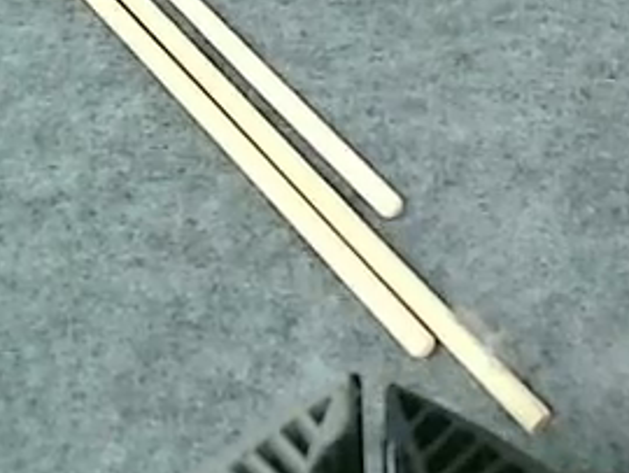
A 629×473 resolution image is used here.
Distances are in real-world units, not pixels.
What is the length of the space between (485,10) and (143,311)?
0.102 meters

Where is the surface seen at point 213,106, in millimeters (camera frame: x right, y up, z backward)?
(-22, 28, -234)

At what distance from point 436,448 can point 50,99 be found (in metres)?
0.157

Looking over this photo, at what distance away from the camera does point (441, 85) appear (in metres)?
0.229

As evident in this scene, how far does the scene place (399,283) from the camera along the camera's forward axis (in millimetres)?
201

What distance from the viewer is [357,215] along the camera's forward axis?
21.4cm

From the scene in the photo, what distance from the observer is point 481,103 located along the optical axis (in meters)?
0.225

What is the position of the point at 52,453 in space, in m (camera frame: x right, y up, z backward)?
(-0.046, -0.039, -0.198)

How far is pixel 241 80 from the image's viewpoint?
0.780 feet

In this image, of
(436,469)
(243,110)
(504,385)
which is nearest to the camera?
(436,469)

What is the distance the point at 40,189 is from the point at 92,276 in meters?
0.026

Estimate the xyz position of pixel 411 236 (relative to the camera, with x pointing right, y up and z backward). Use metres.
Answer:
(0.019, 0.000, -0.210)

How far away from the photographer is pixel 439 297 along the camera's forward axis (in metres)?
0.201

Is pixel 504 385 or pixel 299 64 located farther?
pixel 299 64

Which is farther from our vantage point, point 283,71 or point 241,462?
point 283,71

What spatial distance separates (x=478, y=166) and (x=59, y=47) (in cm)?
10.3

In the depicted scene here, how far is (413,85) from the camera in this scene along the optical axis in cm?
23.1

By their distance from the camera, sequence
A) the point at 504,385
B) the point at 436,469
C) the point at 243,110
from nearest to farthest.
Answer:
1. the point at 436,469
2. the point at 504,385
3. the point at 243,110

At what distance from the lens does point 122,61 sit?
0.247 m

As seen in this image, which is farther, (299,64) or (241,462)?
(299,64)

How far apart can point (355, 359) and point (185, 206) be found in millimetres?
52

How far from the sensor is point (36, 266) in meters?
0.221

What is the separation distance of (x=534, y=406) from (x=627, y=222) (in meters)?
0.046
